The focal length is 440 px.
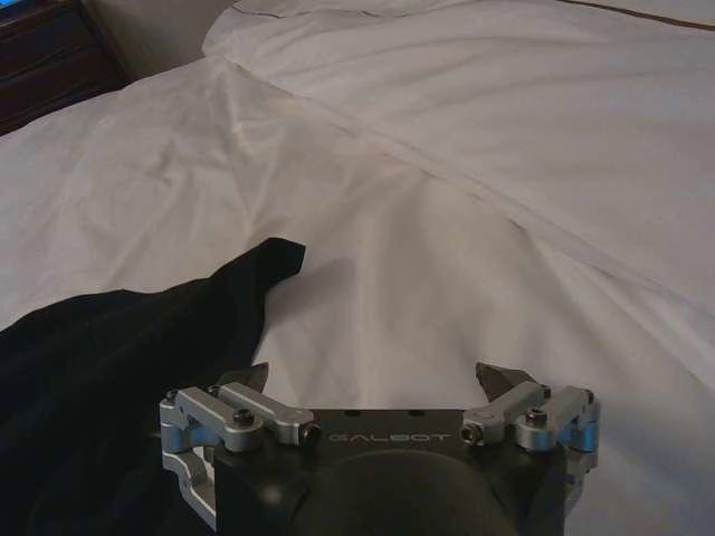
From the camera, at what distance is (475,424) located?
13.2 centimetres

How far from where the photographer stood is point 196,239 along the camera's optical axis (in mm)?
479

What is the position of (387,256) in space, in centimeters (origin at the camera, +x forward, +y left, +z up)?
(33.5, -2.7, 1.2)

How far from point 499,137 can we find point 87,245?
487 mm

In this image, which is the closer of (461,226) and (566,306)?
(566,306)

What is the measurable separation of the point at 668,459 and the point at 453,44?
1.208 ft

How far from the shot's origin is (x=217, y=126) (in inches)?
29.01

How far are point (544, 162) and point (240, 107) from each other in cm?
62.0

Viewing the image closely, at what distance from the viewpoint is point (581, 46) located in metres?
0.321

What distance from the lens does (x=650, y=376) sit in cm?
21.6

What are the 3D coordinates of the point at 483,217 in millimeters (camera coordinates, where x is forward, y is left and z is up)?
(332, -99, 41)

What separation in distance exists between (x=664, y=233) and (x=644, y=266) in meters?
0.020

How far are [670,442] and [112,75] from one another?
305.9cm

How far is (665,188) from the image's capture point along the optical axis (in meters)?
0.238

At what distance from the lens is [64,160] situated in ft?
2.753

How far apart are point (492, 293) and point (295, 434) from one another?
0.184 meters

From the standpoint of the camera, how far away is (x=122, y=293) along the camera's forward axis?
399mm

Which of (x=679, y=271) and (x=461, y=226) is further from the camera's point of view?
(x=461, y=226)

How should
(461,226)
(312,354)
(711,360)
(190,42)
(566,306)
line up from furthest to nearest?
(190,42) > (461,226) > (312,354) > (566,306) > (711,360)

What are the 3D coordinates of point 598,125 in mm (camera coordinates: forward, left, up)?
(278, -158, 94)

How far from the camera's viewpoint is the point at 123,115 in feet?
3.048

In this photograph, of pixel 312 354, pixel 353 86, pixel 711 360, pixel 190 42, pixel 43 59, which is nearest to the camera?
pixel 711 360

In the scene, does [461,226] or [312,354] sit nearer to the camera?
[312,354]
